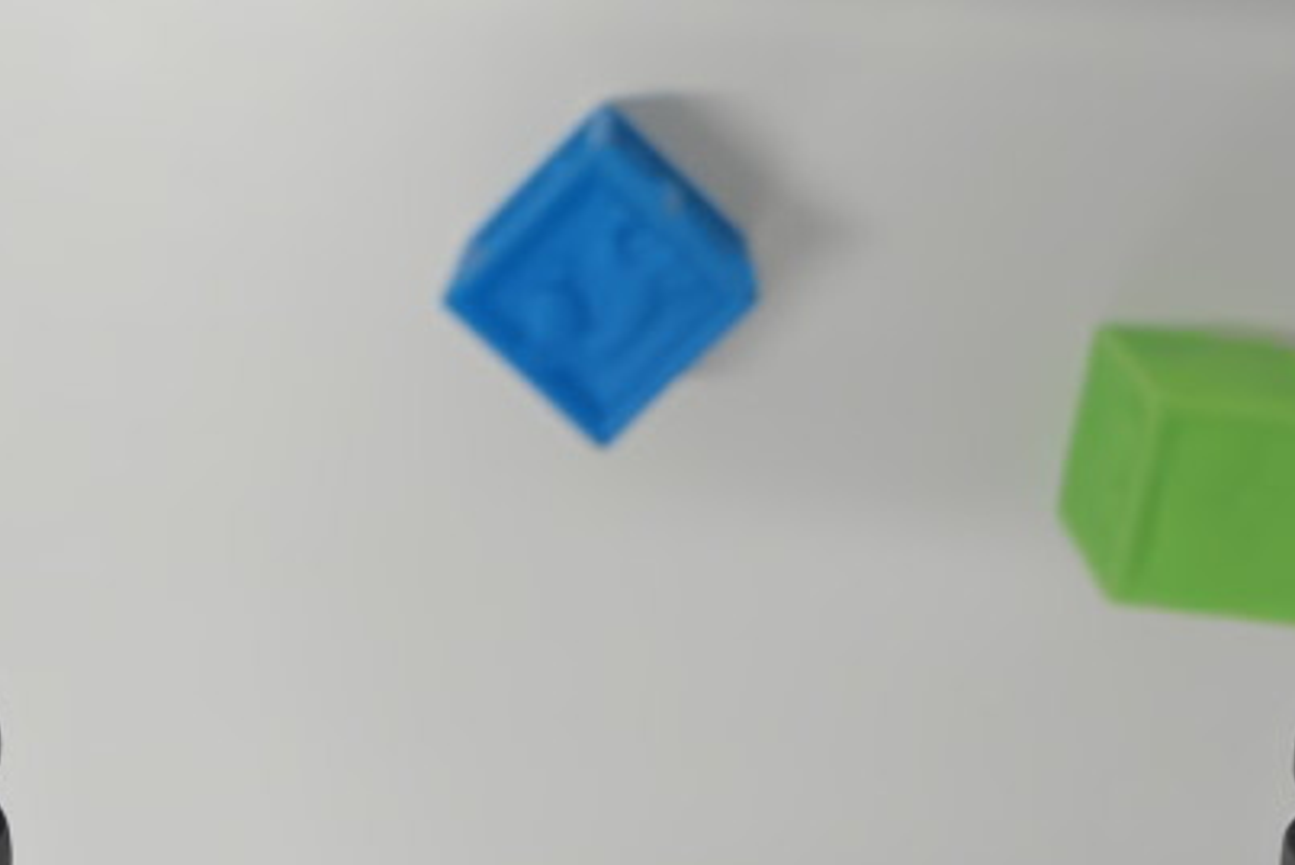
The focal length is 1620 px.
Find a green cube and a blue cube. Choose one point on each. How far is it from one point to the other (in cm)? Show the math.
Green cube: at (1216, 480), depth ≈ 39.2 cm
Blue cube: at (608, 271), depth ≈ 38.0 cm
Gap across the image ≈ 15.4 cm
Depth gap = 39.2 - 38.0 = 1.2 cm
Total distance = sqrt(gap across the image^2 + depth gap^2) = sqrt(15.4^2 + 1.2^2) = 15.4 cm
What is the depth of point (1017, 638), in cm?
45.9
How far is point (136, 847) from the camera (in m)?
0.475
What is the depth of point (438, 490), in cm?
44.6
